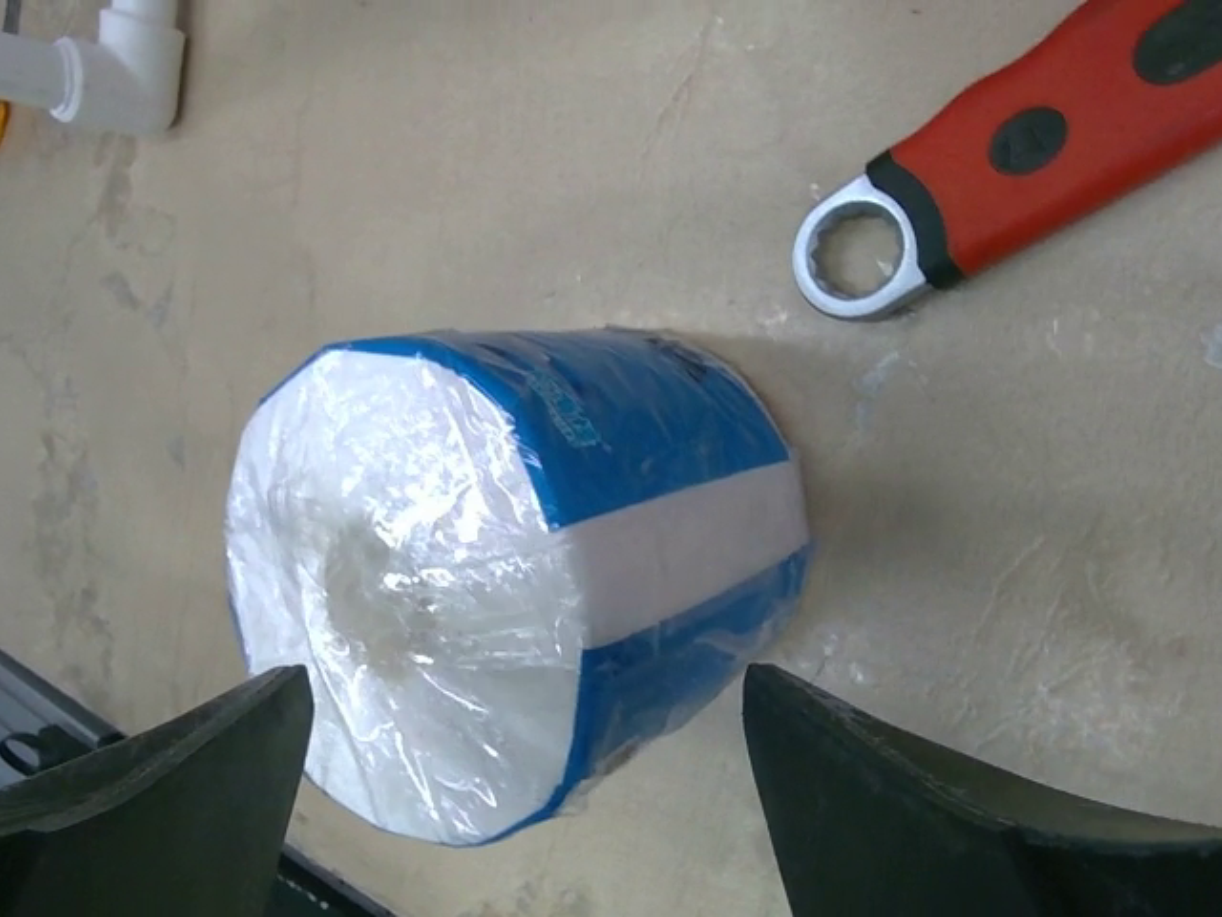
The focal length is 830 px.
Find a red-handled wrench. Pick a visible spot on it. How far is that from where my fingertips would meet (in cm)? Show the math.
Where the fingertips would meet: pixel (521, 674), depth ≈ 14.6 cm
Red-handled wrench: pixel (1152, 75), depth ≈ 15.2 cm
Forward = object depth - fingertip depth = 15.2 - 14.6 = 0.6 cm
Right of the fingertips ≈ 11.7 cm
Down from the fingertips ≈ -10.9 cm
Total distance = √(forward² + right² + down²) = √(0.6² + 11.7² + (-10.9)²) = 16.0 cm
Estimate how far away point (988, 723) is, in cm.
19.6
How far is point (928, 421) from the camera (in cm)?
19.7
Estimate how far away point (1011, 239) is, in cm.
17.3
